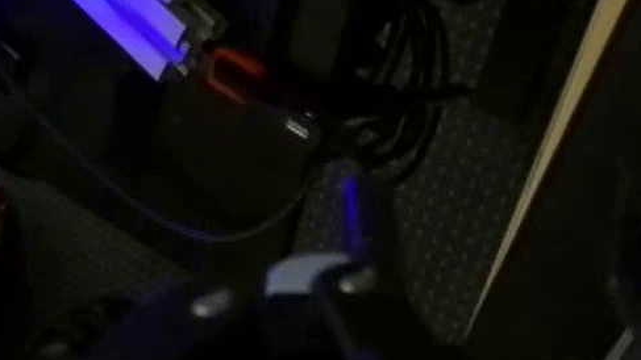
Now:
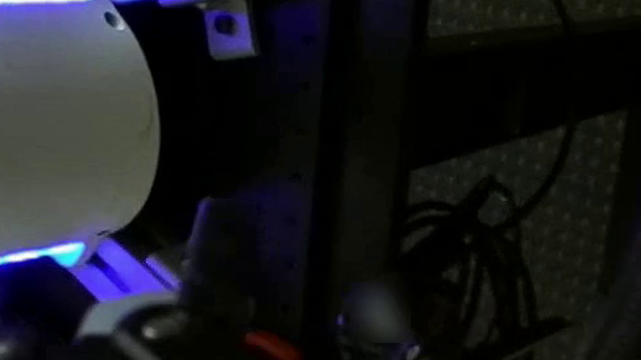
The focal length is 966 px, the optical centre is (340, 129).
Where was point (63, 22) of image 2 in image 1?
out of view
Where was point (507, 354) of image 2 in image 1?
[430, 102]
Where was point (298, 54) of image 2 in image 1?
out of view
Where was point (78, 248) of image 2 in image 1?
out of view
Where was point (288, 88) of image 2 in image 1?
out of view
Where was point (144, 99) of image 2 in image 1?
out of view
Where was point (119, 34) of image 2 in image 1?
out of view
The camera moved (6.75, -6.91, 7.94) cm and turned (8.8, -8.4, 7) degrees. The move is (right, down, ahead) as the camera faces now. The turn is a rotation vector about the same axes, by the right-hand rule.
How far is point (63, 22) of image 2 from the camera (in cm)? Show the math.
Match in image 1: out of view, so can't triangulate
Estimated depth ≈ 50.6 cm
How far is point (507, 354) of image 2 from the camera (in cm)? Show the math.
Match in image 1: (430, 102)
Lens distortion: small
Corrected for the turn = (430, 102) rotated by (-8.8, 8.4, -7) degrees = (582, 232)
Disparity in y = 232 - 354 = -122 px
Pixels from centre = 232 - 129 = 103 px
Depth = (focal length · move down - pixels from centre · move ahead) / disparity = (966 · (-6.91) - 103 · 7.94) / (-122) = (-6675.06 - 817.82) / (-122) = -7492.88 / (-122) = 61.4 cm
